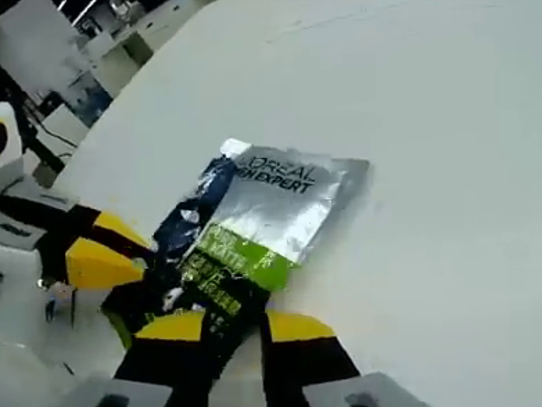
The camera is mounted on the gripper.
Which has the larger depth value, the surface at x=107, y=76 or the surface at x=182, y=14? Use a full sentence.

Of the surface at x=107, y=76 and the surface at x=182, y=14, the one farther from the camera is the surface at x=107, y=76.

Does the surface at x=379, y=22 lie farther from the camera than the surface at x=254, y=255? Write 1 for yes and 0 for no.

1

How far off is the surface at x=343, y=241 from whoever took this picture (metres)? Use a full sentence.

The surface at x=343, y=241 is at a depth of 0.133 m.

How far apart, point to point, are the surface at x=330, y=201 and the surface at x=343, y=241 (metres)? Use a full sentence.

As the crow flies, the surface at x=330, y=201 to the surface at x=343, y=241 is 0.023 m.

Work out how far the surface at x=330, y=201 is from the camera's viewpoint. [metres] Use a full sentence.

The camera sees the surface at x=330, y=201 at a depth of 0.146 m.

Can you measure the surface at x=182, y=14 to the surface at x=89, y=79 (metres)? Use a full sentence.

Between the surface at x=182, y=14 and the surface at x=89, y=79, the distance is 2.019 m.

the camera and the surface at x=89, y=79 less than 5 m apart? Write 1 for yes and 0 for no.

1

